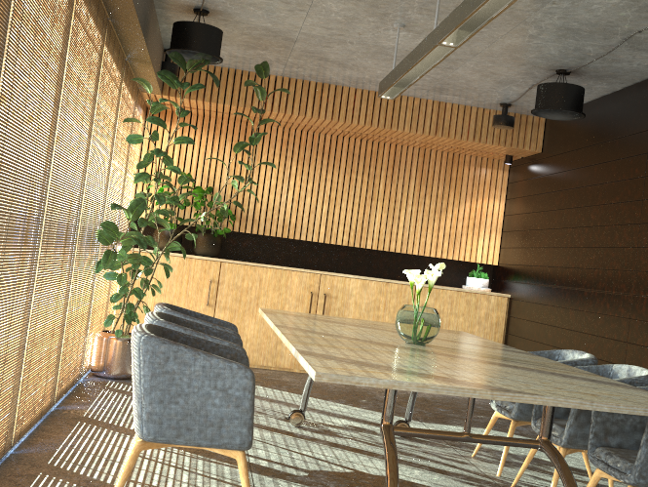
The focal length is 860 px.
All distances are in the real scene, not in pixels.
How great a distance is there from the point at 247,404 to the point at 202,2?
4447mm

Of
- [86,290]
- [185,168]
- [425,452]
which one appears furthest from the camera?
[185,168]

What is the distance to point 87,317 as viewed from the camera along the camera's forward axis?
26.3 ft

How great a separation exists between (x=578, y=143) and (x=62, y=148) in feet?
19.7

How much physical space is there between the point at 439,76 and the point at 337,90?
1546 mm

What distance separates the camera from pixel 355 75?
9.62m

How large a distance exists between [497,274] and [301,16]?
5.40 metres

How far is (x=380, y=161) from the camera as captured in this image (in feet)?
37.6

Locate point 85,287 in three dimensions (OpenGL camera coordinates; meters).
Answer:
(-2.09, -0.38, -7.63)

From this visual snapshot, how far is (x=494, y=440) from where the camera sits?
4.37 meters

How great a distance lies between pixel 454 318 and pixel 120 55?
17.7 ft

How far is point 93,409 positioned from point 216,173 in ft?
15.8

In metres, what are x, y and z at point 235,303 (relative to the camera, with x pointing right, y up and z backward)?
(-1.08, -0.72, -10.60)

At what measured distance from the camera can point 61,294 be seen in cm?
637

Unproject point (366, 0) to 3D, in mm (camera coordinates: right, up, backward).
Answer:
(343, 1940, -6864)

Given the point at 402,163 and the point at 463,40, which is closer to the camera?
the point at 463,40

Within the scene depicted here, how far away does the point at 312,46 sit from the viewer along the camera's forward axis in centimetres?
856

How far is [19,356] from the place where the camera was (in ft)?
16.8

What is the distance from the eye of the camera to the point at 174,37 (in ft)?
25.1

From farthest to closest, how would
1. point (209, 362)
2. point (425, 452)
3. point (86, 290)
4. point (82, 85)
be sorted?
point (86, 290), point (425, 452), point (82, 85), point (209, 362)

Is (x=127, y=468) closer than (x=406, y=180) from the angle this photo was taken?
Yes

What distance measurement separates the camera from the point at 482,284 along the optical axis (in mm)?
11358

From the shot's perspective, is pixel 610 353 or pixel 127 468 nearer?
pixel 127 468
